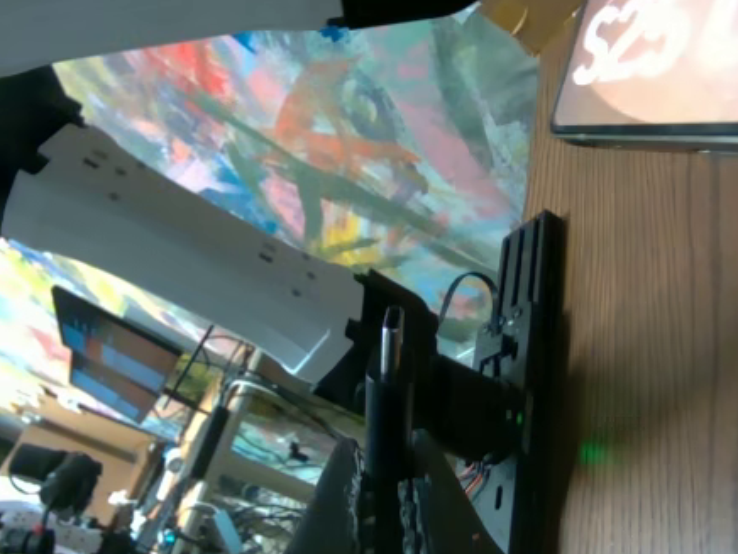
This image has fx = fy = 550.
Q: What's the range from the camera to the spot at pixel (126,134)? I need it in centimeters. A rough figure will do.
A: Roughly 119 cm.
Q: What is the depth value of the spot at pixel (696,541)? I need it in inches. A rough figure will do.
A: About 10 in from the camera.
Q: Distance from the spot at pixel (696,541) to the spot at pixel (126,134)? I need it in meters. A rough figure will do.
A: Close to 1.23 m.
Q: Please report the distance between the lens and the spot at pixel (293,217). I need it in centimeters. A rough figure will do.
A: The camera is 125 cm from the spot at pixel (293,217).
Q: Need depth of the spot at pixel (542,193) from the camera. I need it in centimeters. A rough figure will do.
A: It's roughly 55 cm from the lens.
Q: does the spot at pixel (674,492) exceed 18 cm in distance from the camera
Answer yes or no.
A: Yes.
